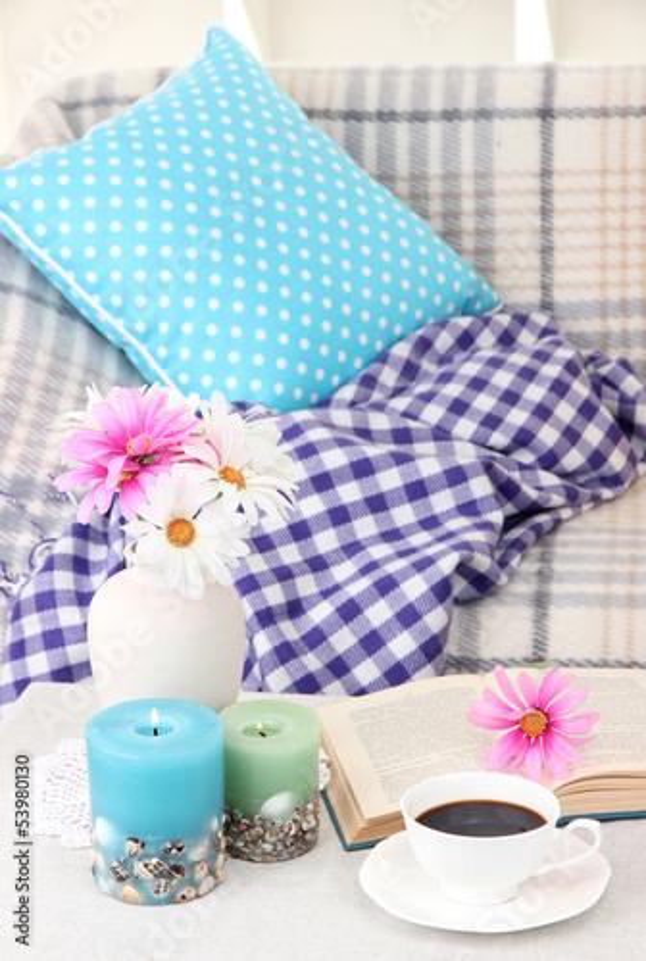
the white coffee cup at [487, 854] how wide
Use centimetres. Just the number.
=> 7.4
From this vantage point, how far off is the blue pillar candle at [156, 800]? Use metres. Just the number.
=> 1.068
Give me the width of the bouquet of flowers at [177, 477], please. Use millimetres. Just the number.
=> 149
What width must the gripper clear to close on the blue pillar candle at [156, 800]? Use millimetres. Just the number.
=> 78
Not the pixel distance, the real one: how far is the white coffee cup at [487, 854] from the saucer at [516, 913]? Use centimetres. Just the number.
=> 4.7
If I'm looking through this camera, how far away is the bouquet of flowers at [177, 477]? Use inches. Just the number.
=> 45.2
